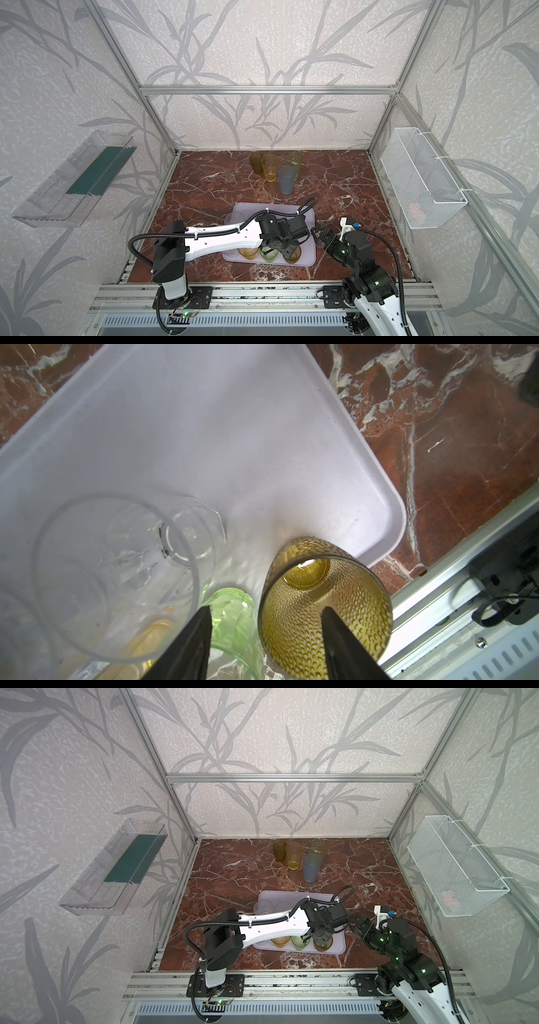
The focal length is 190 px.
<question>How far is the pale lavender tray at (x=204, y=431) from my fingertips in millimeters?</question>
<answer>150 mm</answer>
